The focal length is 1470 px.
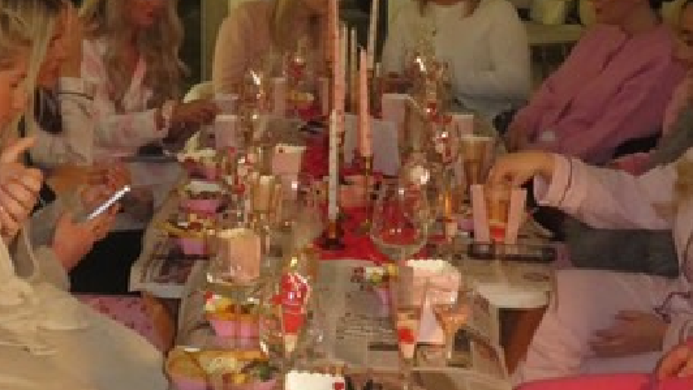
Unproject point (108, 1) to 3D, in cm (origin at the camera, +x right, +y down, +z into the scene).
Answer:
(-82, -66, 498)

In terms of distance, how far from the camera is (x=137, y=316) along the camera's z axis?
136 inches

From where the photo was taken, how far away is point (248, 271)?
257 cm

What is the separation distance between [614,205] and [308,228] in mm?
845

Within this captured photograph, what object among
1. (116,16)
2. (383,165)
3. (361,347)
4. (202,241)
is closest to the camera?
(361,347)

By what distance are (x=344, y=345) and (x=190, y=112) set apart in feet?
8.14

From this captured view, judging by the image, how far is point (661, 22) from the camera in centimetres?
514

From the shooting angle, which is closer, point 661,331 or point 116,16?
point 661,331

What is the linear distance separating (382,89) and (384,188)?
7.20ft

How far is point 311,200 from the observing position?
3.33 meters

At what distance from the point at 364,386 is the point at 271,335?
16 cm

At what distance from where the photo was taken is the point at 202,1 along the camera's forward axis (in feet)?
27.6

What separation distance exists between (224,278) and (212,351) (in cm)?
37

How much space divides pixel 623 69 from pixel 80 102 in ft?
6.15

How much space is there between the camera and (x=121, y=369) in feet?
9.26

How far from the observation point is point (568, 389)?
2.68 meters

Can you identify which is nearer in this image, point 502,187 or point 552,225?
point 502,187

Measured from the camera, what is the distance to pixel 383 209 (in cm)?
279

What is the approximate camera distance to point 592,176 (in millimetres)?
3571

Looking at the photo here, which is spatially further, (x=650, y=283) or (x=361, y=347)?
(x=650, y=283)

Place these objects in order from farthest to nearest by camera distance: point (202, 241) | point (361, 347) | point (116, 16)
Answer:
point (116, 16)
point (202, 241)
point (361, 347)

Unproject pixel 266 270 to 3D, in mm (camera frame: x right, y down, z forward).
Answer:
(-143, 135, 2618)

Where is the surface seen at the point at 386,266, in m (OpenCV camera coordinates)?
(0.07, 0.13, 2.73)
